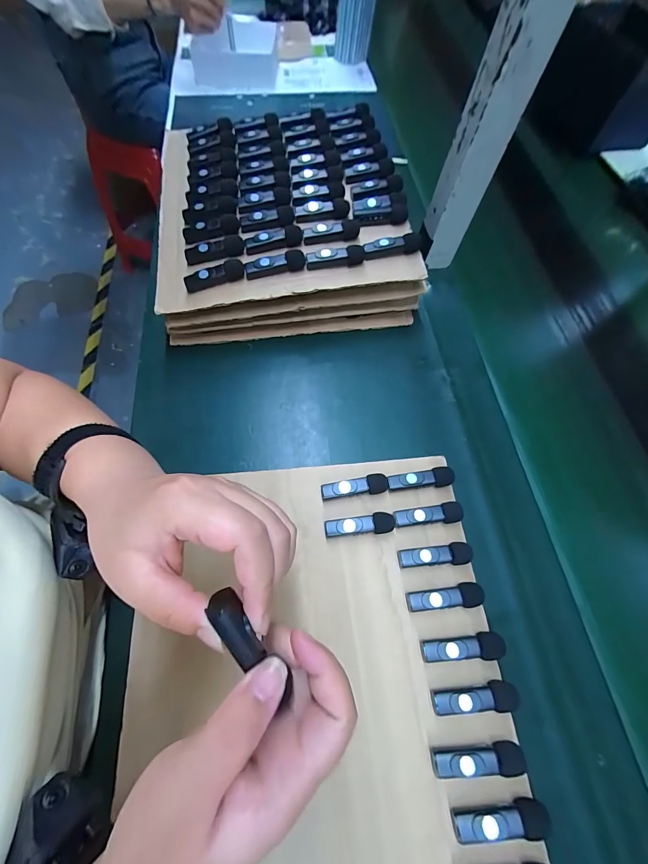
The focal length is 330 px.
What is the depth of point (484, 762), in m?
0.235
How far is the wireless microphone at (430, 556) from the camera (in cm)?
30.0
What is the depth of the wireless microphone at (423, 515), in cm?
31.4
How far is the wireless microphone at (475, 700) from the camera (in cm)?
25.8
